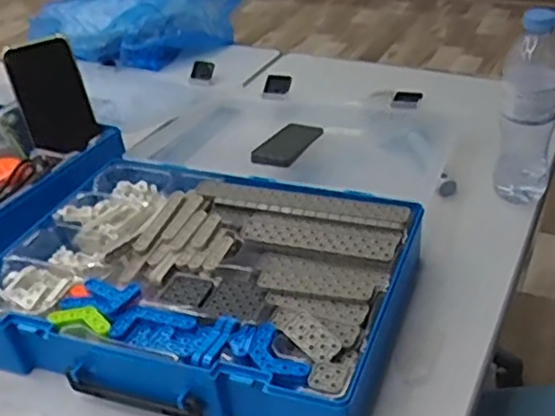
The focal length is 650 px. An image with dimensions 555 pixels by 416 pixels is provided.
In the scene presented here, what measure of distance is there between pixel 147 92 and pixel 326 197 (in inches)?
20.90

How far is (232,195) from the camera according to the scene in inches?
27.21

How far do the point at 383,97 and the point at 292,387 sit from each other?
0.538 metres

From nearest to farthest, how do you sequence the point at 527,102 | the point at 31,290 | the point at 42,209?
the point at 31,290
the point at 527,102
the point at 42,209

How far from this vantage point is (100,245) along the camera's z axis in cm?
66.8

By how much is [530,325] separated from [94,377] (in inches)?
43.39

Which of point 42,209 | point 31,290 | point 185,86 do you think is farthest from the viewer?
point 185,86

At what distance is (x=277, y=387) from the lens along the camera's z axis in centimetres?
47.1

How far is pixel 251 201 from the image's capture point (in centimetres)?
67.8

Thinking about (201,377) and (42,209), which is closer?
(201,377)

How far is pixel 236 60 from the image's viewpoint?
1123 mm

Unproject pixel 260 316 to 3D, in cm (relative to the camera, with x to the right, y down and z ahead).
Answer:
(-1.4, 9.1, 55.2)

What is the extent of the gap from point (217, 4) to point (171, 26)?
4.39 inches

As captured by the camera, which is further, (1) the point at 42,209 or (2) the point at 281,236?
(1) the point at 42,209

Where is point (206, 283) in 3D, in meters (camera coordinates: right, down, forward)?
(-0.063, 0.068, 0.590)

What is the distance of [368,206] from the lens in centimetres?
64.4

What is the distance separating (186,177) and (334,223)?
181mm

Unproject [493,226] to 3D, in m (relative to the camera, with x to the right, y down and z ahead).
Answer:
(0.246, 0.021, 0.723)

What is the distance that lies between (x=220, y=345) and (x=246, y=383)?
41 mm

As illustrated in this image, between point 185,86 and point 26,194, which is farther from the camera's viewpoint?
point 185,86

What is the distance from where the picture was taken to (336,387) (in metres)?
0.465

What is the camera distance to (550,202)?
172.7cm

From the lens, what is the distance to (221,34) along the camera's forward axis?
1244 millimetres
